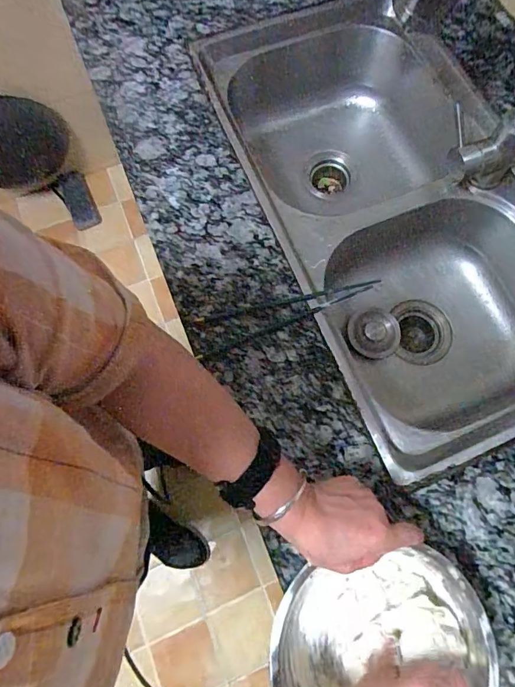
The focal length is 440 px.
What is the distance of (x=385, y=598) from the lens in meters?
0.473

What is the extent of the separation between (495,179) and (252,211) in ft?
1.189

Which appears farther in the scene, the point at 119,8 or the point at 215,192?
the point at 119,8

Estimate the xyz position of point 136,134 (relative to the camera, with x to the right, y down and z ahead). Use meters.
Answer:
(-0.178, -0.315, 0.648)

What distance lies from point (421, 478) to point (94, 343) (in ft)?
1.290

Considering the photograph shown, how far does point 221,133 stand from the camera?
0.650 m

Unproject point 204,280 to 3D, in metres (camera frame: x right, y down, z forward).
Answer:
(-0.067, -0.086, 0.581)

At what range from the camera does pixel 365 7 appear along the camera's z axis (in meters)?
0.714

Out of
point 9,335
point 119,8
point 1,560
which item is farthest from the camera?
point 119,8

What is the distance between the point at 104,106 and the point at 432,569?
0.752m

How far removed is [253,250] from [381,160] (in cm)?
47.1

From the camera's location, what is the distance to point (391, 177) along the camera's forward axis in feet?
2.897

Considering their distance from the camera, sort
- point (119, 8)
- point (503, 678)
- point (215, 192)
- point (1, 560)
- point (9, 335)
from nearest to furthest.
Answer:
1. point (1, 560)
2. point (9, 335)
3. point (503, 678)
4. point (215, 192)
5. point (119, 8)

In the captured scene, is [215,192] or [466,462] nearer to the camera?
[466,462]

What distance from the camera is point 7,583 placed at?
0.195 meters

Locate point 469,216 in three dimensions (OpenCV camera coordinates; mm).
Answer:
(336, -203, 665)

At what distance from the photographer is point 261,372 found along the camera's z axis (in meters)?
0.543

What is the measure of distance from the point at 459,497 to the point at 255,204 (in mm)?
446

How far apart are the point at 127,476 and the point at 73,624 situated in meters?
0.090

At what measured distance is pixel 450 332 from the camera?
71.9 cm

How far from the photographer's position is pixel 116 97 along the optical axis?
67.3cm

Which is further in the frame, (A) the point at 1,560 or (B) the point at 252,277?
(B) the point at 252,277

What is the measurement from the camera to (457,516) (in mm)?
493
